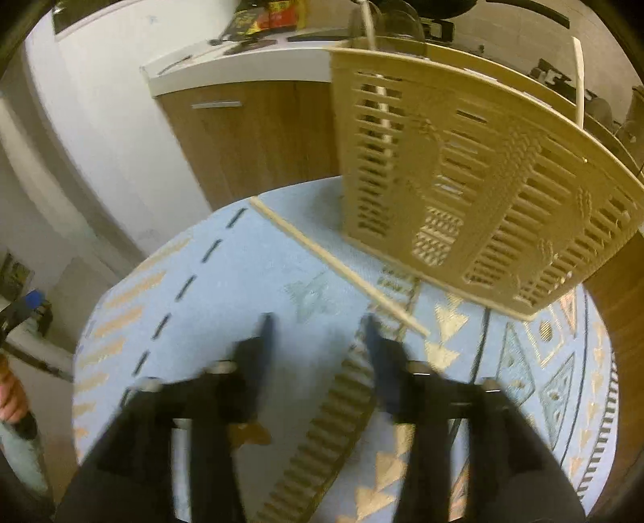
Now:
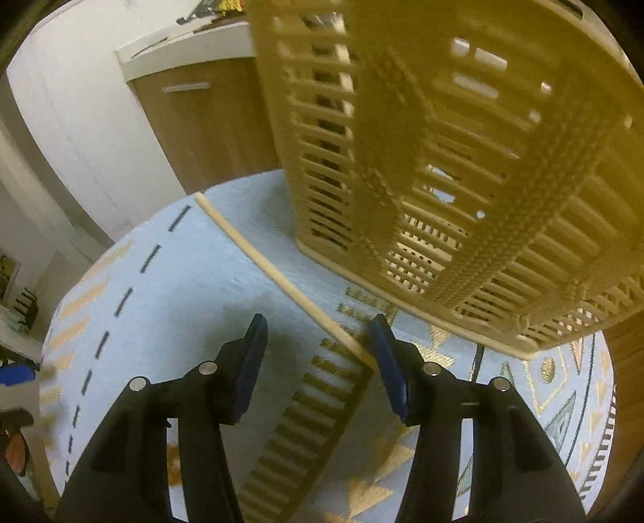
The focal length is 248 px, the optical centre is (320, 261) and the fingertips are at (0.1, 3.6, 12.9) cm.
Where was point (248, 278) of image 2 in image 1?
[305, 262]
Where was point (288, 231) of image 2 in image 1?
[334, 226]
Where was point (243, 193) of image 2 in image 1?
[293, 198]
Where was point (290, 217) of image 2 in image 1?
[335, 215]
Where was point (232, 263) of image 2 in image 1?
[289, 252]
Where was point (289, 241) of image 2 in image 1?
[335, 234]
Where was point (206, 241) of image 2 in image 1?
[264, 235]
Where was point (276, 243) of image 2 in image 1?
[326, 235]
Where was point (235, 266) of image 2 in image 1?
[292, 254]
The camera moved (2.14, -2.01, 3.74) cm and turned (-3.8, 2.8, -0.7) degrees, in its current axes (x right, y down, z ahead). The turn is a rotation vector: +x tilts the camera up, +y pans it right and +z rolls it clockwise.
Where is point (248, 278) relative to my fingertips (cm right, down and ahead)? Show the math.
Same point in image 1: (305, 262)
Lens distortion: small
Without the rotation = (305, 262) rotated by (3.8, -2.8, 0.7) degrees = (293, 245)
Disparity in x = 293 - 248 = 45 px
Pixels from centre = 293 - 320 = -27 px
Depth = (focal length * move right - pixels from centre * move ahead) / disparity = (248 * 2.14 - (-27) * 3.74) / 45 = (530.72 - (-100.98)) / 45 = 631.7 / 45 = 14.0 cm
Right of the camera = (x - centre x) * depth / focal length = (248 - 320) * 14.0 / 248 = -4.1 cm
Down from the camera = (y - centre y) * depth / focal length = (278 - 261) * 14.0 / 248 = 1.0 cm
Offset = (right, down, depth) - fingertips = (-4.1, 1.0, 14.0) - (0.1, 3.6, 12.9) = (-4.2, -2.6, 1.1) cm
Between the fingers? no
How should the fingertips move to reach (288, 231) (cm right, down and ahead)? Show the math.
Same point in image 1: (334, 226)
Lens distortion: small
Without the rotation = (334, 226) rotated by (3.8, -2.8, 0.7) degrees = (322, 209)
Disparity in x = 322 - 288 = 34 px
Pixels from centre = 322 - 320 = 2 px
Depth = (focal length * move right - pixels from centre * move ahead) / disparity = (248 * 2.14 - 2 * 3.74) / 34 = (530.72 - 7.48) / 34 = 523.24 / 34 = 15.4 cm
Right of the camera = (x - centre x) * depth / focal length = (288 - 320) * 15.4 / 248 = -2.0 cm
Down from the camera = (y - centre y) * depth / focal length = (231 - 261) * 15.4 / 248 = -1.9 cm
Offset = (right, down, depth) - fingertips = (-2.0, -1.9, 15.4) - (0.1, 3.6, 12.9) = (-2.1, -5.5, 2.5) cm
Between the fingers? no
